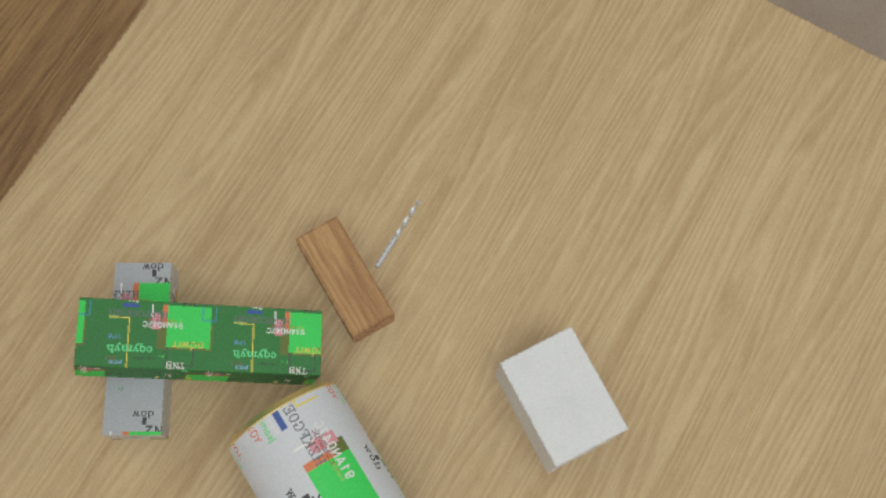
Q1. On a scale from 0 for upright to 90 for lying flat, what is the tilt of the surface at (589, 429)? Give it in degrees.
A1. 90 deg

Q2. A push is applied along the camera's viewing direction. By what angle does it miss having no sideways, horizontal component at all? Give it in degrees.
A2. 16 deg

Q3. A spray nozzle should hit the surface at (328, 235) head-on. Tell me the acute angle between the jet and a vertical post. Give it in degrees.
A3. 0 deg

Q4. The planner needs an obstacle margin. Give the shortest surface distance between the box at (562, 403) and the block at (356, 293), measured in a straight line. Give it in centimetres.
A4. 7.4 cm

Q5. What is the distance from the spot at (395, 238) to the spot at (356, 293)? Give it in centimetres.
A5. 5.4 cm

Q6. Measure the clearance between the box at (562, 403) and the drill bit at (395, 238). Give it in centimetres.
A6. 10.4 cm

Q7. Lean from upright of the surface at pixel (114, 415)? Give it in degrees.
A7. 90 deg

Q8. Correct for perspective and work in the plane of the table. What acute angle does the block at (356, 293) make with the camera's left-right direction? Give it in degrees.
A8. 59 deg

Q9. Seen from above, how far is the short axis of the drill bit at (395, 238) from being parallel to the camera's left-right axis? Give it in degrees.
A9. 27 deg

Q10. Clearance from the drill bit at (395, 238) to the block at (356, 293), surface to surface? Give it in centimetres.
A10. 0.7 cm

